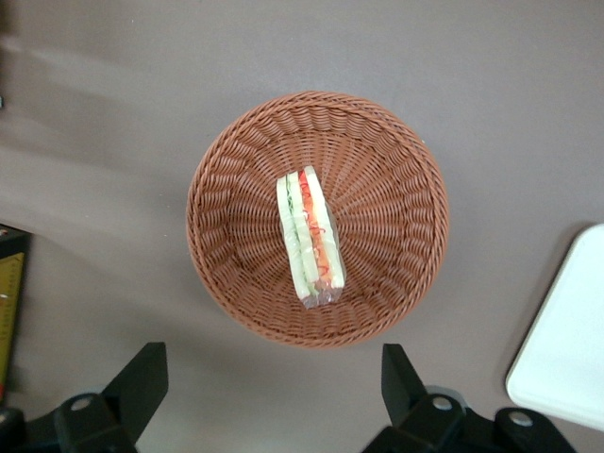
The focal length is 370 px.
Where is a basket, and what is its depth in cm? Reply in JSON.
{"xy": [221, 179], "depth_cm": 42.2}
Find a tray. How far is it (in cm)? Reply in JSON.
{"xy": [567, 349], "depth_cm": 48.7}
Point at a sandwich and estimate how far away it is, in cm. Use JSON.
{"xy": [310, 241], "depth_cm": 36.3}
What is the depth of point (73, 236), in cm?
47.8
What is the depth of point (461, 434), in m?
0.096
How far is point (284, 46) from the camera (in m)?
0.421
